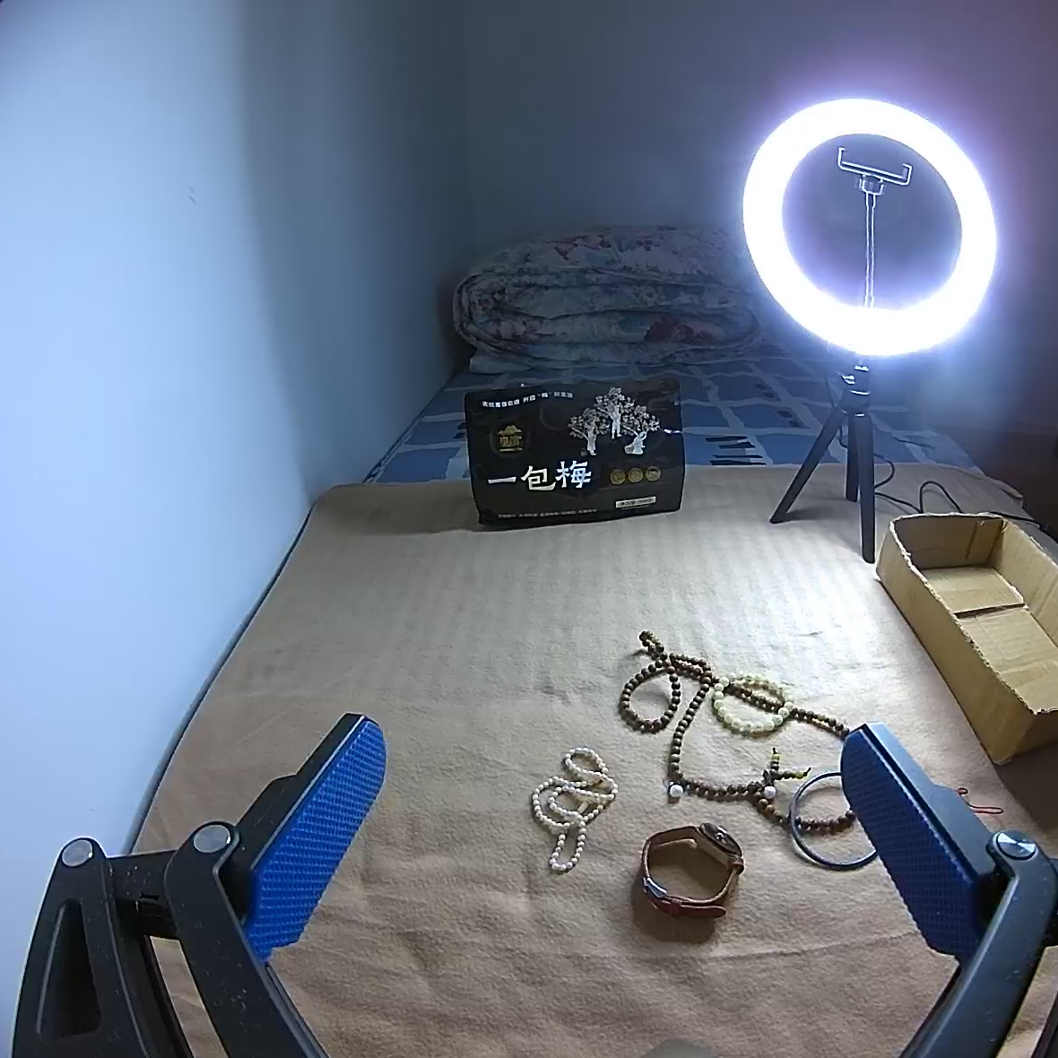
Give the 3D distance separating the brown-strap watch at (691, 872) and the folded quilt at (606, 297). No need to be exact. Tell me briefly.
1178 millimetres
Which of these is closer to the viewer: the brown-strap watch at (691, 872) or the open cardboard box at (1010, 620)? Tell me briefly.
Should be the brown-strap watch.
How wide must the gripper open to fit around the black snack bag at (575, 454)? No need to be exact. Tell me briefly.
About 157 millimetres.
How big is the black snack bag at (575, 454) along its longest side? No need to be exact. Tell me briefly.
About 240 millimetres.
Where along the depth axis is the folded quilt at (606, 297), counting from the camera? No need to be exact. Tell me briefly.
Maybe 1157 millimetres.
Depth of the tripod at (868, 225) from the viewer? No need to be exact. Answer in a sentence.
I'd say 402 millimetres.
